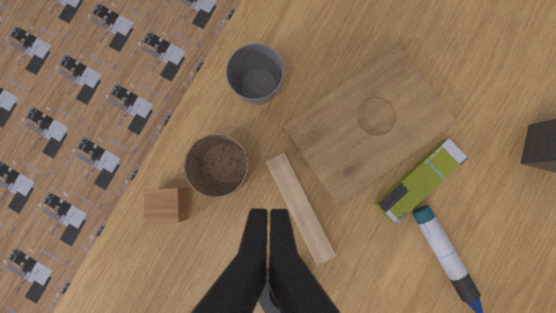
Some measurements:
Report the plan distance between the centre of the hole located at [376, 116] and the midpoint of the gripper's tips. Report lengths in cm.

13

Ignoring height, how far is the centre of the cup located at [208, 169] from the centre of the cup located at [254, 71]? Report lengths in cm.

10

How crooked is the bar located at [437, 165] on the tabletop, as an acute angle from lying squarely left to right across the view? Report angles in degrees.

42

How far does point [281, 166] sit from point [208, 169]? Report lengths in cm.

8

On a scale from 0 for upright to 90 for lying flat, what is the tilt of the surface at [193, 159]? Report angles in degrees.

4

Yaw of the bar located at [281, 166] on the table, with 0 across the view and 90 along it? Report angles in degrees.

64

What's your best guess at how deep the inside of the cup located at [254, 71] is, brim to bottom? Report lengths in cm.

4

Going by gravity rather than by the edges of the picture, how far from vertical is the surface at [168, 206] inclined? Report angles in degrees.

90

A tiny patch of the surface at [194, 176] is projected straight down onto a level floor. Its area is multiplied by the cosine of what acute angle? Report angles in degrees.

86

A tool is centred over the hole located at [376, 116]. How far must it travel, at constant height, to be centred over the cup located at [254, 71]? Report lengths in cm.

13

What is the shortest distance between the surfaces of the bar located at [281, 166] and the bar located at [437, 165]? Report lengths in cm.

6

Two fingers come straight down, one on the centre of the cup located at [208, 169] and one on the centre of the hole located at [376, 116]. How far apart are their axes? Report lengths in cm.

17

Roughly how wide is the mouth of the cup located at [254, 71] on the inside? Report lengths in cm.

5

